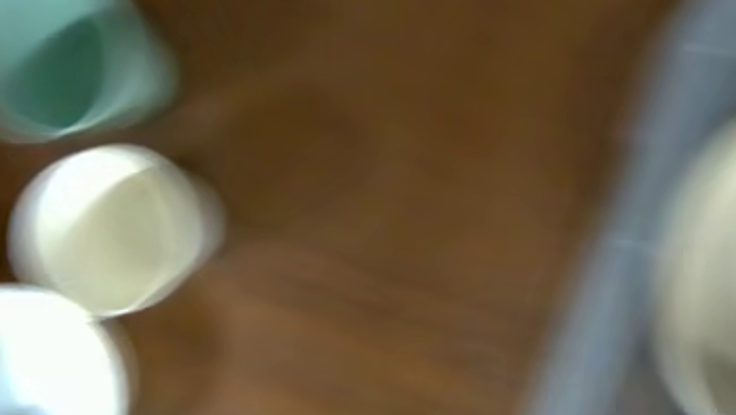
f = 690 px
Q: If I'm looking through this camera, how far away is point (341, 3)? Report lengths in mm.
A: About 401 millimeters from the camera.
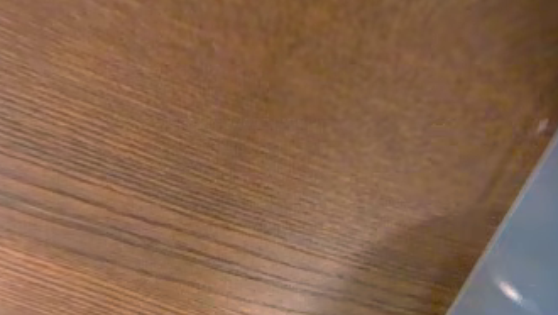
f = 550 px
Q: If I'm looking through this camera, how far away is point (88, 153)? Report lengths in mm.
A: About 195 millimeters from the camera.
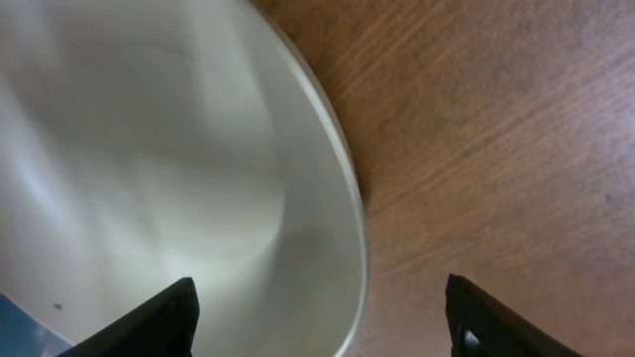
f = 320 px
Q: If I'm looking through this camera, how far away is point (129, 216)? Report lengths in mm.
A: About 184 millimeters from the camera.
